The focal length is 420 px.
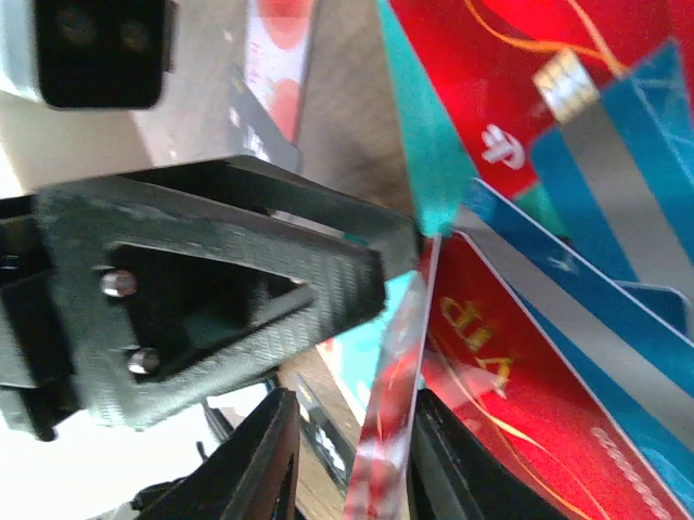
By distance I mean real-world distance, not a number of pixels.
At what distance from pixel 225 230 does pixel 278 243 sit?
0.041 ft

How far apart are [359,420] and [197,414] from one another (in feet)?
2.406

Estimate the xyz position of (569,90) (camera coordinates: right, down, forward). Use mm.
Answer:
(41, -31, 75)

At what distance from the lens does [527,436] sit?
0.106m

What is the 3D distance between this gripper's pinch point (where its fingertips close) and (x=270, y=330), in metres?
0.027

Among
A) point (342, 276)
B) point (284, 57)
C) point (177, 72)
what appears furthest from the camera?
point (177, 72)

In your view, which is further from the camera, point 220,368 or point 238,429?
point 220,368

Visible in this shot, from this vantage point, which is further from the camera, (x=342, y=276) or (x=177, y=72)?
(x=177, y=72)

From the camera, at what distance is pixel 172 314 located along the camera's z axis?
114 mm

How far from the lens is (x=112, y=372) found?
4.23 inches

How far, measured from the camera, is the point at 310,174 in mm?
174

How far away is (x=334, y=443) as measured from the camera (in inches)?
9.25

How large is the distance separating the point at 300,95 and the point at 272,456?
136 mm

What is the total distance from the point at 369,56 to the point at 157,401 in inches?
4.39

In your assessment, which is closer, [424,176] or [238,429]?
[238,429]

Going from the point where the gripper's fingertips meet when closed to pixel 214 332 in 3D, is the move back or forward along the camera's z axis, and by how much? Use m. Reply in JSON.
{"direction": "forward", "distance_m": 0.029}

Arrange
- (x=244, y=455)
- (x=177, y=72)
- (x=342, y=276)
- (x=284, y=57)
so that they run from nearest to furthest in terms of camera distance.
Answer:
(x=244, y=455)
(x=342, y=276)
(x=284, y=57)
(x=177, y=72)

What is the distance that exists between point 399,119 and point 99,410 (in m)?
0.114

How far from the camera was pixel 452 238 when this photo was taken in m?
0.111

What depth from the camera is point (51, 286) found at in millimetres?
105

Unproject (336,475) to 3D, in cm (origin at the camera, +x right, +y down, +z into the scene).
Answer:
(-0.5, 12.6, 24.6)

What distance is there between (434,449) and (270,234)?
0.177ft

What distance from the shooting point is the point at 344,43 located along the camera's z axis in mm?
131

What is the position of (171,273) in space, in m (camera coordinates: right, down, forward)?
(-0.047, 0.004, 0.115)

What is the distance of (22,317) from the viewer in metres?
0.101

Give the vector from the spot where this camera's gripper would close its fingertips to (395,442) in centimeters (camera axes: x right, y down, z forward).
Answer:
(0.9, 0.3, -0.8)

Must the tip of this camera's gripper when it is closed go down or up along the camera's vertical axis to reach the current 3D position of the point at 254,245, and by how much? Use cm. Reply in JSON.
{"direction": "up", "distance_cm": 3.8}
